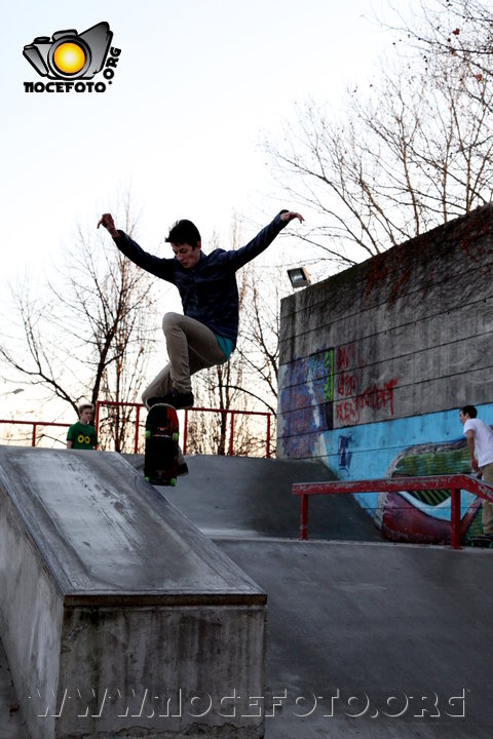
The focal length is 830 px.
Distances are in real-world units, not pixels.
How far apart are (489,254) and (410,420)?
2720 mm

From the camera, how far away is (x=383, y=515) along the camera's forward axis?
13.0 meters

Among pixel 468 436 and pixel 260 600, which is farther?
pixel 468 436

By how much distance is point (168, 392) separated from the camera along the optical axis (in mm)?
5539

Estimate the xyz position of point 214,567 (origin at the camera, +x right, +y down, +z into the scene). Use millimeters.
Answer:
(-162, 992, 4184)

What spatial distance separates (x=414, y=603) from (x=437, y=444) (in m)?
6.22

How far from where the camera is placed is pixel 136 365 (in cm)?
2811

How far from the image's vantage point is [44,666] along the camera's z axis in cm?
368

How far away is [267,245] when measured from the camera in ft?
16.7

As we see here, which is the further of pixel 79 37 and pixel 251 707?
pixel 79 37

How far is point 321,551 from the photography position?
6.46 m

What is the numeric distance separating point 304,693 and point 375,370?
9335 millimetres

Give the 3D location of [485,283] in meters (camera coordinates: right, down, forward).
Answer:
(3.26, -1.17, 11.40)

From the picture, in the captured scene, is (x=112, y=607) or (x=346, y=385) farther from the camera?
(x=346, y=385)

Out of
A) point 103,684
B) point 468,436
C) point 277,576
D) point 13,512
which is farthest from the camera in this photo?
point 468,436

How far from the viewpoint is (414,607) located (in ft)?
18.8

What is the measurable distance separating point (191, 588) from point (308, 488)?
4.65 m

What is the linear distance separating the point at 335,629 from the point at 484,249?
756 centimetres

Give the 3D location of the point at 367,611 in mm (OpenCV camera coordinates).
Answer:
(804, 1612, 5559)

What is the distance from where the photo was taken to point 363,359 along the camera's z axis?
13891mm

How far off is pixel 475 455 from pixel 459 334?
2.38m

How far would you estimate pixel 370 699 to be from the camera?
458 centimetres

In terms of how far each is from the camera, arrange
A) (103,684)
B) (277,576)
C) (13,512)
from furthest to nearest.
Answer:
(277,576), (13,512), (103,684)
